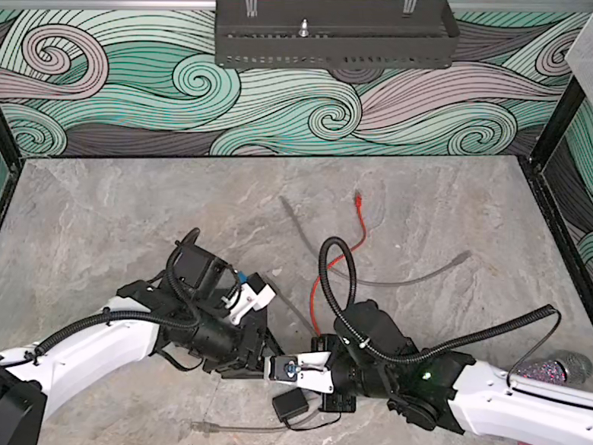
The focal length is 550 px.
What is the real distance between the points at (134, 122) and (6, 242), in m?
0.376
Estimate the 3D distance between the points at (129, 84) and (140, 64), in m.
0.059
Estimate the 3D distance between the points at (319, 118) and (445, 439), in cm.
68.6
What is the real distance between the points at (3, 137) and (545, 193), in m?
1.225
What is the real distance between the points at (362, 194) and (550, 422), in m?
0.715
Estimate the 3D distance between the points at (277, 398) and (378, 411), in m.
0.161
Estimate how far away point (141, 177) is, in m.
1.213
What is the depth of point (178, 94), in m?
1.173
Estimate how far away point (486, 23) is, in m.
1.045
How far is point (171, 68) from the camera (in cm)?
112.8
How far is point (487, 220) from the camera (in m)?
1.148
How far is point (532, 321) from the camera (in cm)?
55.3
